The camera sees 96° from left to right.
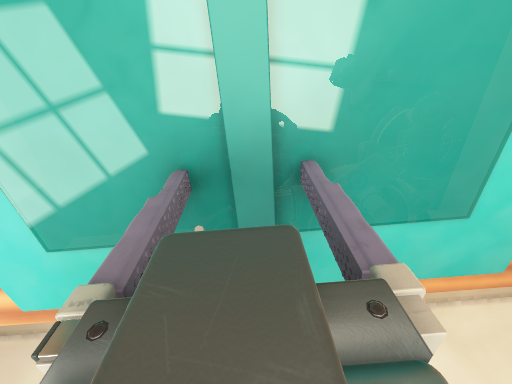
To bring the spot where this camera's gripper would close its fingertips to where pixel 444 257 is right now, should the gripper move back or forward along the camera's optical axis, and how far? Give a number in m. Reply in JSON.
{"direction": "forward", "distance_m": 0.052}

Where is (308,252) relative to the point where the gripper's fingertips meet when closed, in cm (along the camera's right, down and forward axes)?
(5.6, 6.8, 4.1)

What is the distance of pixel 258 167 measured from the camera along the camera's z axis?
15.8 cm

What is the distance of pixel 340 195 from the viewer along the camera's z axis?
0.390 feet

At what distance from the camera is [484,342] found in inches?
51.89

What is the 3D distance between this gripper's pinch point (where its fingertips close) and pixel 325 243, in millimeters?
98

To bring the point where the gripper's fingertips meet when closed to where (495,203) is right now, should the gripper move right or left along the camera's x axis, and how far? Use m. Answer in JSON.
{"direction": "right", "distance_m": 0.207}

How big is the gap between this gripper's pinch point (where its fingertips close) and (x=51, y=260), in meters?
0.190

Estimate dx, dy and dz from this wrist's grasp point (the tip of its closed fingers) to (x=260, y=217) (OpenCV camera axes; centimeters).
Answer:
(1.1, 3.2, 1.1)

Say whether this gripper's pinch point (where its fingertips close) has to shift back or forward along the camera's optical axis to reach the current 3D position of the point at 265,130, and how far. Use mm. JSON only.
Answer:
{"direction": "back", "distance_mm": 23}

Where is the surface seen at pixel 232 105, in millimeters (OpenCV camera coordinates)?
(-14, -52, 137)

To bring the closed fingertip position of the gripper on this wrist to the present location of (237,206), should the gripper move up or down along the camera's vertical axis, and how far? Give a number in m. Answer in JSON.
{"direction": "down", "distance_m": 0.023}

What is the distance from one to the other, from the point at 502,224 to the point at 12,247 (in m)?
0.423

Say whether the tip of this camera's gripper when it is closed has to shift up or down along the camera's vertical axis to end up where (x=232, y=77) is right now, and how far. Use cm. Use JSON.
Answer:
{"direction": "up", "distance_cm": 5.3}

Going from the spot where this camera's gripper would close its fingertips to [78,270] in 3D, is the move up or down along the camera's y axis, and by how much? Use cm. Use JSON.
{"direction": "down", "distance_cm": 8.4}

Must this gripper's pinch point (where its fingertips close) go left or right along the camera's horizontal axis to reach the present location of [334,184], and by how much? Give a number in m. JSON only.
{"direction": "right", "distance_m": 0.052}

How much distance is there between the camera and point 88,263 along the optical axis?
8.09 inches

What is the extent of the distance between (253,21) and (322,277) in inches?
8.47

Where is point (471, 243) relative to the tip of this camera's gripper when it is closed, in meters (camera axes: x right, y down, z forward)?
(0.208, 0.060, 0.044)
